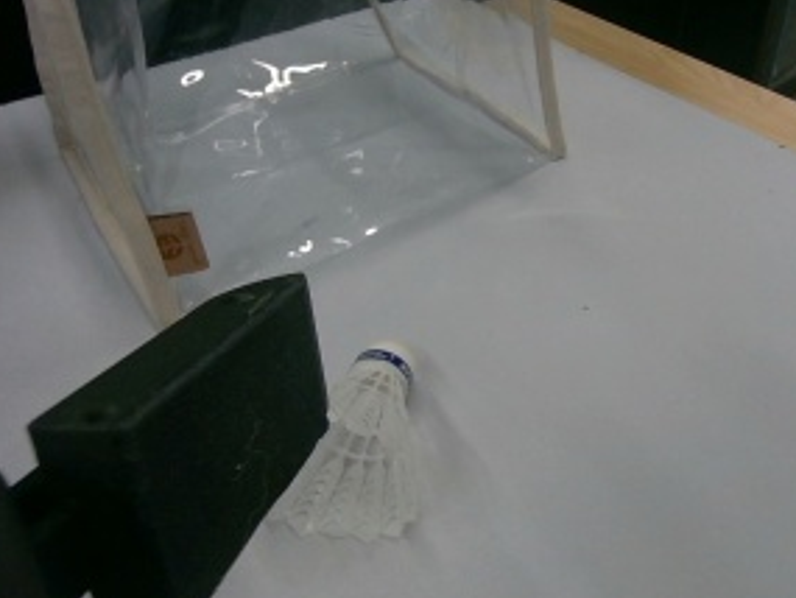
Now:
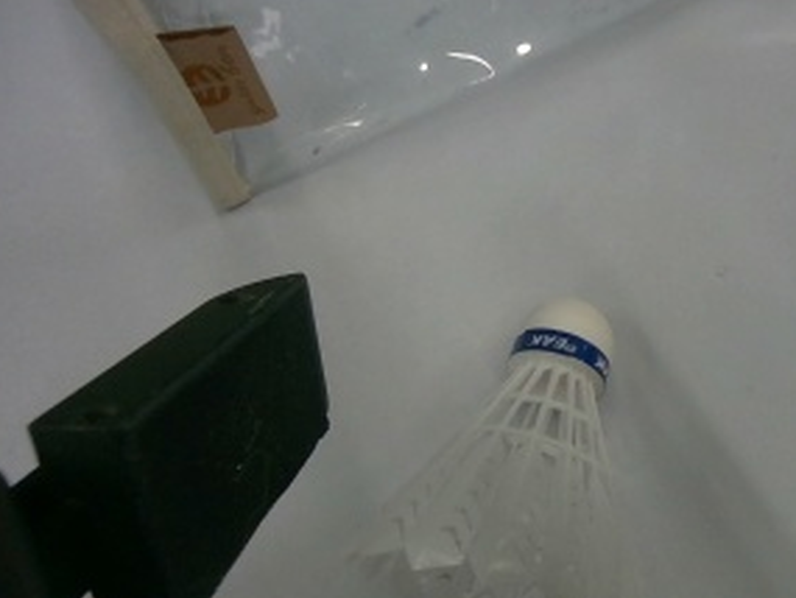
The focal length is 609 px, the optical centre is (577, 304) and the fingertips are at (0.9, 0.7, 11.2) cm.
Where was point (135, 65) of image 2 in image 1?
[131, 232]
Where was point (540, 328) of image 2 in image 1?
[366, 350]
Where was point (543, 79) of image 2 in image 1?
[382, 248]
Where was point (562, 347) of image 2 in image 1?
[378, 356]
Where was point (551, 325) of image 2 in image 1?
[373, 348]
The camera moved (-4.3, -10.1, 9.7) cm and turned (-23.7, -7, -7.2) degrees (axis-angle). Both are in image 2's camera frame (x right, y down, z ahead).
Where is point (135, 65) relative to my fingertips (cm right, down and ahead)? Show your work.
In image 1: (131, 232)
Lens distortion: small
Corrected for the turn = (131, 232) rotated by (23.7, 7, 7.2) degrees = (205, -94)
Parallax in y = -94 - 65 = -159 px
Pixels from centre = -94 - 304 = -398 px
Depth = (focal length * move down - pixels from centre * move ahead) / parallax = (609 * (-10.1) - (-398) * 9.7) / (-159) = (-6150.9 - (-3860.6)) / (-159) = -2290.3 / (-159) = 14.4 cm
Right of the camera ~ -10.6 cm
Down from the camera ~ -5.7 cm
Offset = (right, down, depth) - fingertips = (-10.6, -5.7, 14.4) - (0.9, 0.7, 11.2) = (-11.5, -6.4, 3.2) cm
If I closed now, would that point be between the fingertips? no
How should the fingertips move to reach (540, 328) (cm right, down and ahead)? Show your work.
In image 1: (366, 350)
Lens distortion: small
Corrected for the turn = (366, 350) rotated by (23.7, 7, 7.2) degrees = (449, 69)
Parallax in y = 69 - 328 = -259 px
Pixels from centre = 69 - 304 = -235 px
Depth = (focal length * move down - pixels from centre * move ahead) / parallax = (609 * (-10.1) - (-235) * 9.7) / (-259) = (-6150.9 - (-2279.5)) / (-259) = -3871.4 / (-259) = 14.9 cm
Right of the camera = (x - centre x) * depth / focal length = (540 - 577) * 14.9 / 609 = -0.9 cm
Down from the camera = (y - centre y) * depth / focal length = (328 - 304) * 14.9 / 609 = 0.6 cm
Offset = (right, down, depth) - fingertips = (-0.9, 0.6, 14.9) - (0.9, 0.7, 11.2) = (-1.8, -0.1, 3.7) cm
If I closed now, would that point be between the fingertips? no
